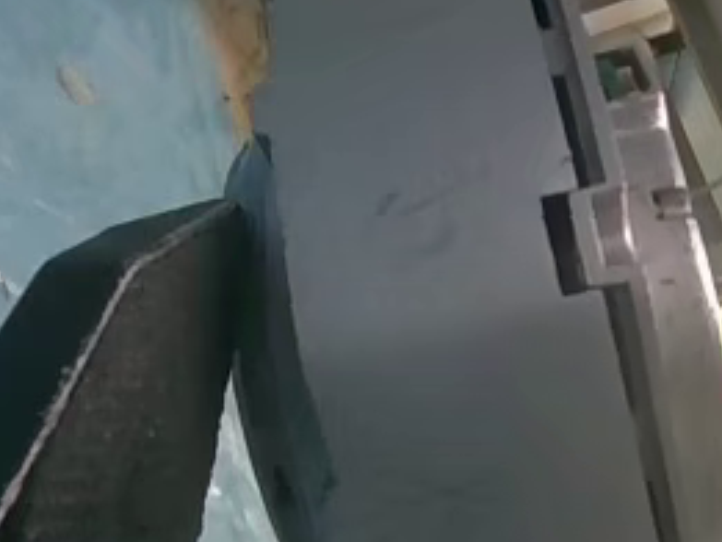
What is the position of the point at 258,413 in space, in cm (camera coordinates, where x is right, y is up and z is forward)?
(-0.9, -1.3, 10.3)

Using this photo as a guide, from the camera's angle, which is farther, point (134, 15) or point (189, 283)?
point (134, 15)

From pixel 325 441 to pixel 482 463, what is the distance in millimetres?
13

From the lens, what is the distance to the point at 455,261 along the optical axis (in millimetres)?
89

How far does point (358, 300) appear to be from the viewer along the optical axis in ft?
0.291

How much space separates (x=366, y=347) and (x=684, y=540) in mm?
31

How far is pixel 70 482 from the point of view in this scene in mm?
71

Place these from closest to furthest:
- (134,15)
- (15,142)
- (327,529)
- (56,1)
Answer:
(327,529) < (15,142) < (56,1) < (134,15)

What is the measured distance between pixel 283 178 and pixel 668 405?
3.8cm

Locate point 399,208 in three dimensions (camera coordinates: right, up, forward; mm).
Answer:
(4, 5, 92)

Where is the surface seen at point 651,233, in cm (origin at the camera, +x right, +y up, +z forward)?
(2.4, 0.3, 9.0)

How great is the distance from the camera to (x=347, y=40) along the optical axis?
4.09 inches

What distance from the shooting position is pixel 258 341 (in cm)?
10.0

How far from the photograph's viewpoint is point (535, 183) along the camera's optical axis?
9.1 cm

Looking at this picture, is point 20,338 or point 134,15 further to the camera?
point 134,15

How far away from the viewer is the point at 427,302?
0.087m

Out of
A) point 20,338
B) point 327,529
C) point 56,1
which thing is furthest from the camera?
point 56,1

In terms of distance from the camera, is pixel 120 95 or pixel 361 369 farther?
pixel 120 95

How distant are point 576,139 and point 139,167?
1.335ft

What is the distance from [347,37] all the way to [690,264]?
0.128ft

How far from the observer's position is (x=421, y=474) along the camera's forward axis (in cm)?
8.9

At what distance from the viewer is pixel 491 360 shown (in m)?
0.086

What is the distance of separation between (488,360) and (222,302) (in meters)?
0.025
